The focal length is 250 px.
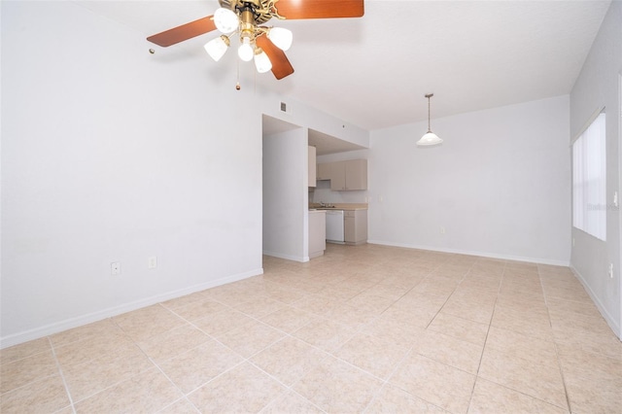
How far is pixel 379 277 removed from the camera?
3.47m

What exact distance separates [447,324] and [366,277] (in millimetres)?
1361

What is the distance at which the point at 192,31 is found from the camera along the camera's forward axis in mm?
1726

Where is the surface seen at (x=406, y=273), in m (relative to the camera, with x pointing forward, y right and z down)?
(3.65, 1.38, 0.96)

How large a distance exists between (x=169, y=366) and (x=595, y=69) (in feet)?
15.1

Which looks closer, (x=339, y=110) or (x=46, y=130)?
(x=46, y=130)

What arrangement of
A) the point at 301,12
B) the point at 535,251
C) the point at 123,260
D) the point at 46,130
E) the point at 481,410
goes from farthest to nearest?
the point at 535,251
the point at 123,260
the point at 46,130
the point at 301,12
the point at 481,410

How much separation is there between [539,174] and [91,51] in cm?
610

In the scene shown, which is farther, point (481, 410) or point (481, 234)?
point (481, 234)

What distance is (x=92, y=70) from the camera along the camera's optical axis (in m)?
2.21

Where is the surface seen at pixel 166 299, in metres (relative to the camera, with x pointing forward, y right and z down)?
(2.68, -1.52, 0.98)

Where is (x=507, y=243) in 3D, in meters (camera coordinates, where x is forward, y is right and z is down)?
(4.48, 3.48, 0.64)

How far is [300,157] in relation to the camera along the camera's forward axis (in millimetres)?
4324

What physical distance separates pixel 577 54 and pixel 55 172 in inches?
208

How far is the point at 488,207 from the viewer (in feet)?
15.3

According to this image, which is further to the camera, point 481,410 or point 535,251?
point 535,251

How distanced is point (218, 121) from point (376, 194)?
408cm

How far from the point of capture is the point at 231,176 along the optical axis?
327 centimetres

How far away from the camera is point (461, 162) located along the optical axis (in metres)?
4.94

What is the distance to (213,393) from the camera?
1.40 meters

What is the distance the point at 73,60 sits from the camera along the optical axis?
2.12 m

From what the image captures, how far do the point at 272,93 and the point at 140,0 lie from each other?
1856 millimetres

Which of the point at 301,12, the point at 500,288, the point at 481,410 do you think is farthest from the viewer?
the point at 500,288
